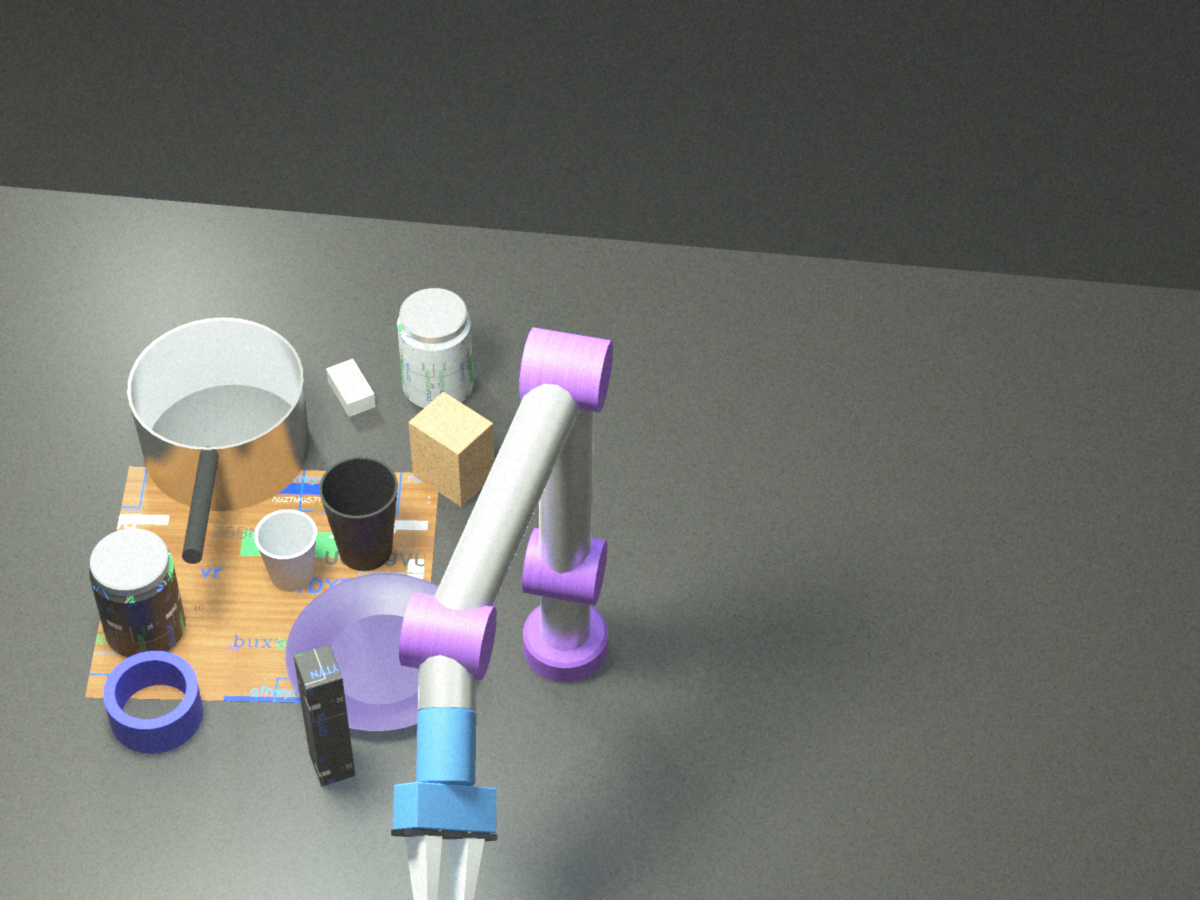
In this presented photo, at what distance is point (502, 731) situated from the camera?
2.56 meters

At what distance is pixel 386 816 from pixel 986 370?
937mm

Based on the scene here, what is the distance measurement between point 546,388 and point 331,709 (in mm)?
420

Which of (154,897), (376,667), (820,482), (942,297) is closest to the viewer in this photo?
(154,897)

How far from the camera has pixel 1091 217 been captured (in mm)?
4131

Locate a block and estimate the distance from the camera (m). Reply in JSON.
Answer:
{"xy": [350, 387], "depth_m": 2.836}

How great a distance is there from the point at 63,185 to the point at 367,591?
176.5cm

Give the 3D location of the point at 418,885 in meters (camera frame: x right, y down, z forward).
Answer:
(-0.166, 0.397, 2.168)

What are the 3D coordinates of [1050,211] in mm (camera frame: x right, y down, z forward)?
(785, -415, 4139)

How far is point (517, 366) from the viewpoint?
2.89 meters

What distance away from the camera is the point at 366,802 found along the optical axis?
249.7 centimetres

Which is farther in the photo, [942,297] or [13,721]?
[942,297]

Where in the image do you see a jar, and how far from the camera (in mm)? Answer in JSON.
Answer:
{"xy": [136, 592], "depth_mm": 2518}

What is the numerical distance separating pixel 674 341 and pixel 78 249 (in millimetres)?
768

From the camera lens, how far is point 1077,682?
2602 millimetres

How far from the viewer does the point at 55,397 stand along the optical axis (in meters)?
2.85

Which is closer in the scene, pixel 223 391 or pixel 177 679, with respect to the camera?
pixel 177 679

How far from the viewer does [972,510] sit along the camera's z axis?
275.4 centimetres

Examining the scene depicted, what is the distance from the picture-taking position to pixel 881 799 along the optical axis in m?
2.50
